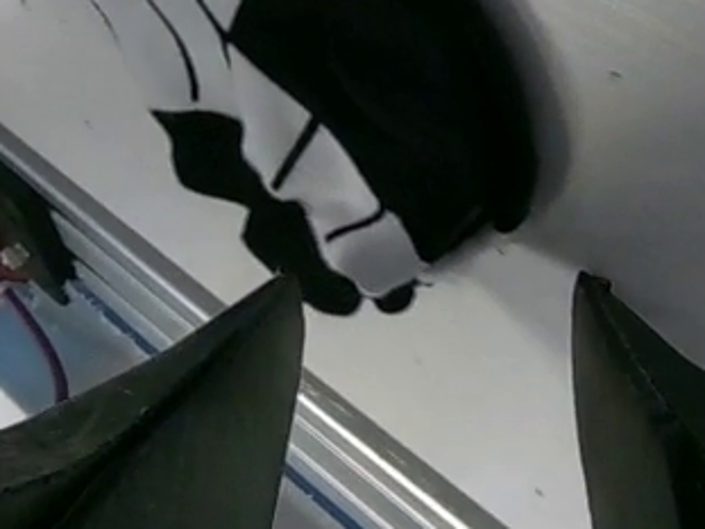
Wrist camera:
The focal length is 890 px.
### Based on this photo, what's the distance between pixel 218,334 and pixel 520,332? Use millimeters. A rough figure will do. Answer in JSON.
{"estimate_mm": 73}

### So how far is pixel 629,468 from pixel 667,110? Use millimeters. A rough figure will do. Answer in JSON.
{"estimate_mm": 47}

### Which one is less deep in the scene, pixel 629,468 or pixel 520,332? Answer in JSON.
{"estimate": "pixel 629,468"}

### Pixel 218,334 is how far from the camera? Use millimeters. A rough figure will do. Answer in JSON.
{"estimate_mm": 118}

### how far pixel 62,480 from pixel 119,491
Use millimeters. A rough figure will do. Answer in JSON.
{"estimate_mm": 6}

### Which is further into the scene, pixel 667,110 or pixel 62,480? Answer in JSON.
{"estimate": "pixel 667,110"}

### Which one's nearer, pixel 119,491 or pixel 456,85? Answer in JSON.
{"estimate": "pixel 119,491"}

